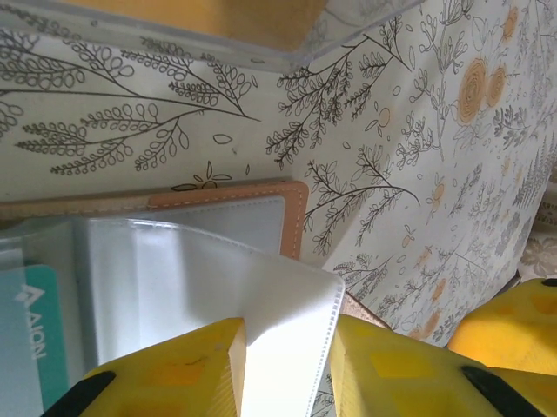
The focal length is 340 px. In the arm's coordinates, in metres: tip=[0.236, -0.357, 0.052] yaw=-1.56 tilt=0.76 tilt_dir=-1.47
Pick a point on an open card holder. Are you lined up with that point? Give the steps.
Open card holder: at (295, 218)
Going straight down, the gripper lands at: (287, 332)
Error right in the picture ≈ 0.030 m
Error up in the picture ≈ 0.017 m
Picture right, in the arm's axes = (cos(yaw), sin(yaw)) = (cos(-1.56), sin(-1.56)) = (0.011, -1.000)
Picture up, in the arm's axes = (-sin(yaw), cos(yaw)) = (1.000, 0.011)
Move = error right · picture right + error up · picture up = 0.030 · (0.011, -1.000) + 0.017 · (1.000, 0.011) = (0.017, -0.030) m
New position = tip + move = (0.236, -0.357) + (0.017, -0.030) = (0.253, -0.387) m
Length of the move = √(0.017² + (-0.030)²) = 0.034 m
Lined up (within 0.02 m)? 0.034 ≥ 0.02, so no
